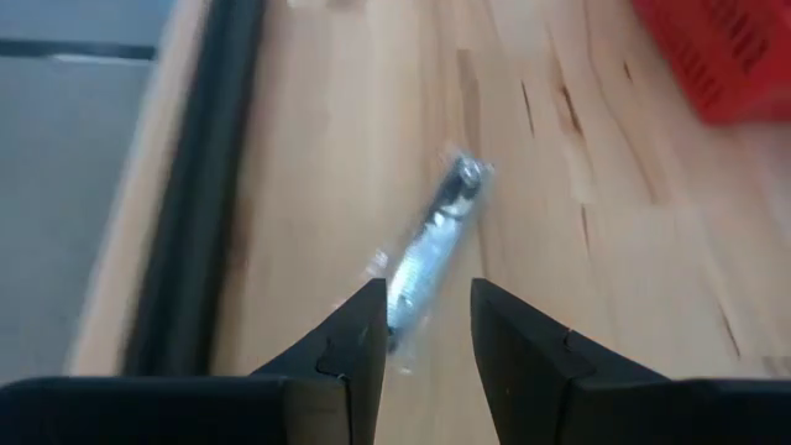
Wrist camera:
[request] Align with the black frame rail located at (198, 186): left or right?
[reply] My answer: left.
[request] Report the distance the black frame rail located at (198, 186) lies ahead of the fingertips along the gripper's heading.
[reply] 4.3 cm along the approach axis.
